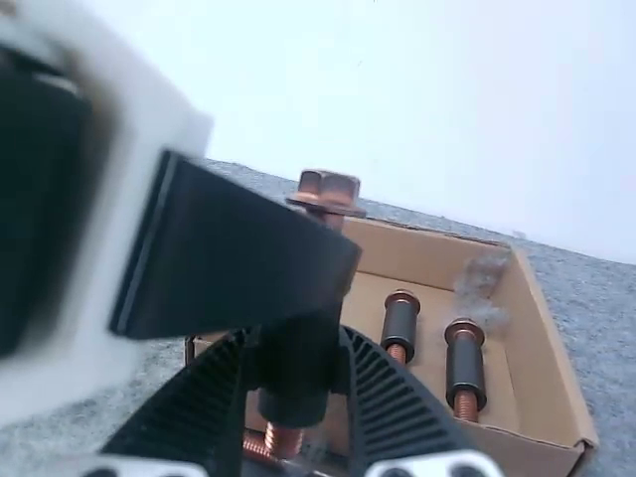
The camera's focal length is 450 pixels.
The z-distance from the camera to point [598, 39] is 34.6 centimeters.
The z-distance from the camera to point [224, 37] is 46.8 centimeters.
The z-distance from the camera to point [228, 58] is 47.5 centimeters.
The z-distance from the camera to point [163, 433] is 7.9 centimeters.
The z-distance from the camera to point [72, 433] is 17.6 centimeters.
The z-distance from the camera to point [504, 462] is 16.1 centimeters.
